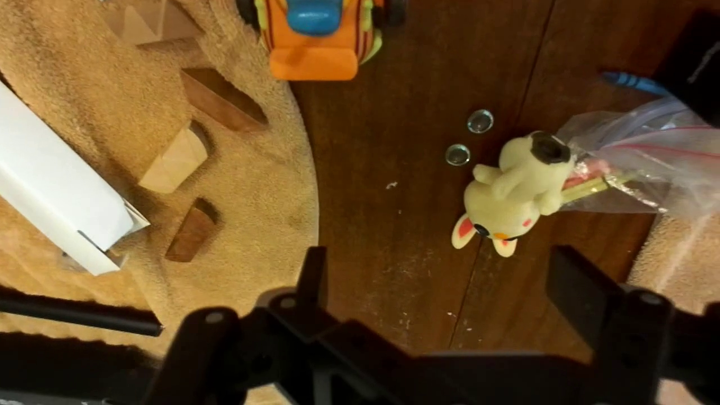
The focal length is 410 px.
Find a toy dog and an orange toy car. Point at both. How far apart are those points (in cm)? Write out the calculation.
Toy dog: pixel (513, 194), depth ≈ 29.5 cm
Orange toy car: pixel (321, 35), depth ≈ 22.3 cm
Difference in the image plane ≈ 15.5 cm
Depth difference = 29.5 - 22.3 = 7.2 cm
Total distance = √(difference in the image plane² + depth difference²) = √(15.5² + 7.2²) = 17.1 cm
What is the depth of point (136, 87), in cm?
29.2
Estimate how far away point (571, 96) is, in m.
0.293
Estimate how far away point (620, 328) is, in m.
0.096
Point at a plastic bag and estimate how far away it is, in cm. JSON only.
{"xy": [646, 151], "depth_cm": 25.8}
